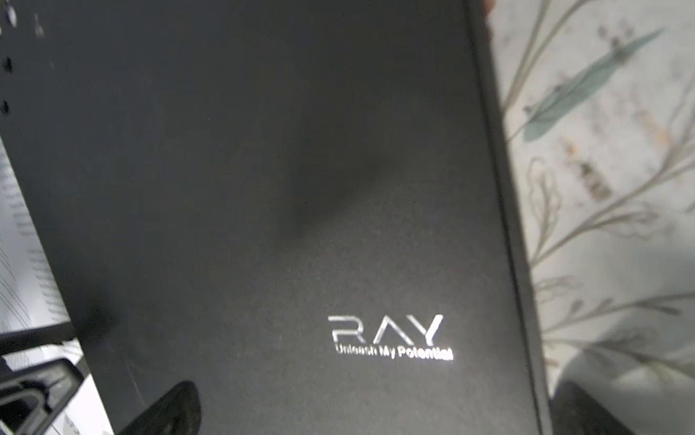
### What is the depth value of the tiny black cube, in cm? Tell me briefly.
This photo doesn't show any tiny black cube.

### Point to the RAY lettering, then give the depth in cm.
(384,330), 11.2 centimeters

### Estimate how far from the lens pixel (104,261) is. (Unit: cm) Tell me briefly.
It's about 19.7 centimeters away.

